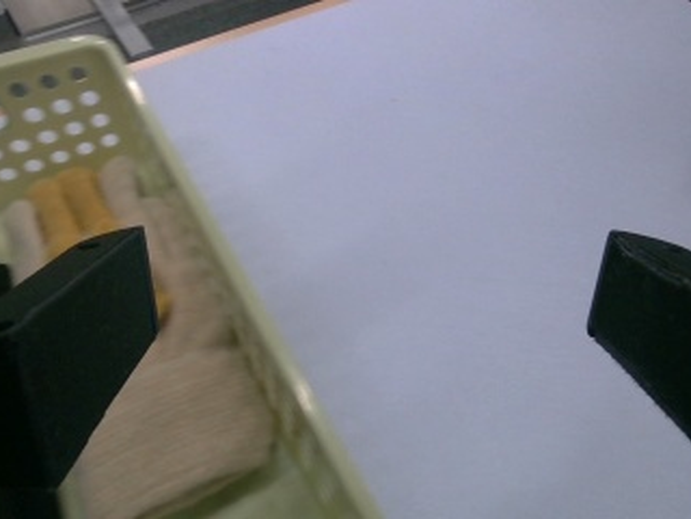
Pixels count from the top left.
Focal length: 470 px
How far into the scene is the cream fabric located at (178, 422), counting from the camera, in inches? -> 7.3 inches.
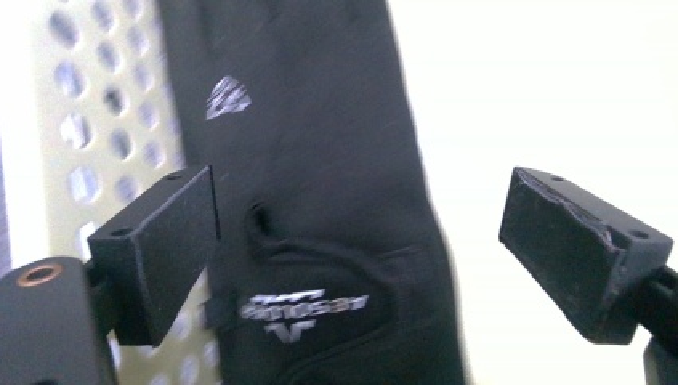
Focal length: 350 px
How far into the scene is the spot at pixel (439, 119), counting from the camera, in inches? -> 5.7 inches.
